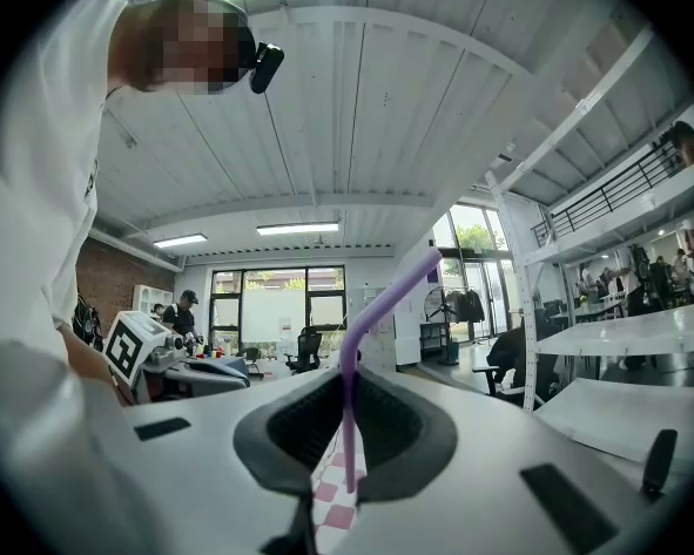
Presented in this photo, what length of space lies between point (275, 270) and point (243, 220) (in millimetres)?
1688

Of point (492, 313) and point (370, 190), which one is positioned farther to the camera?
point (492, 313)

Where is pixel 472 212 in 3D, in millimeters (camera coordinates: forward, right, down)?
(4861, 4084, -2136)

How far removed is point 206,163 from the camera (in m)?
1.429

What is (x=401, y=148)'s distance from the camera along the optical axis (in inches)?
60.67

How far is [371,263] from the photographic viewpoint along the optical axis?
402.0 cm

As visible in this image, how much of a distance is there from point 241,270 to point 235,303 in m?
0.831

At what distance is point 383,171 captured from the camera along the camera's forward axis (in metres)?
1.877

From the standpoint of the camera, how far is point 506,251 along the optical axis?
4.537 m

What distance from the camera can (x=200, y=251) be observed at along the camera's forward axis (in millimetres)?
3534

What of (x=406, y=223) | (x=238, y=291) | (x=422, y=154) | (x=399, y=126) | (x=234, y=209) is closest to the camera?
(x=399, y=126)

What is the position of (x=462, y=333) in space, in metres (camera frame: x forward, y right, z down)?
(3.971, 2.992, 1.455)

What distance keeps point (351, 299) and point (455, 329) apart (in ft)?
9.490

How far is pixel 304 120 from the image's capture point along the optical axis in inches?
46.52

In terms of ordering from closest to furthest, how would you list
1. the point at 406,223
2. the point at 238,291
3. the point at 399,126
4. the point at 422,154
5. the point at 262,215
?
1. the point at 399,126
2. the point at 422,154
3. the point at 262,215
4. the point at 406,223
5. the point at 238,291

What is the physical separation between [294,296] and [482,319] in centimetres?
441.7

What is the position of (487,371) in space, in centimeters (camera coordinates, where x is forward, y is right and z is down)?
(112.3, 117.6, 77.9)

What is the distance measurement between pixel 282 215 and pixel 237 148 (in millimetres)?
1303

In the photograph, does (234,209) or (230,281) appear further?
(230,281)

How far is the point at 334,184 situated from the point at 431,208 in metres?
1.404

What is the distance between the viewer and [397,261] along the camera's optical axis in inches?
158.96

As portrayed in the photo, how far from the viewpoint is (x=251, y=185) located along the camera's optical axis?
1.910 m

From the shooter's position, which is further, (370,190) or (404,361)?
(404,361)
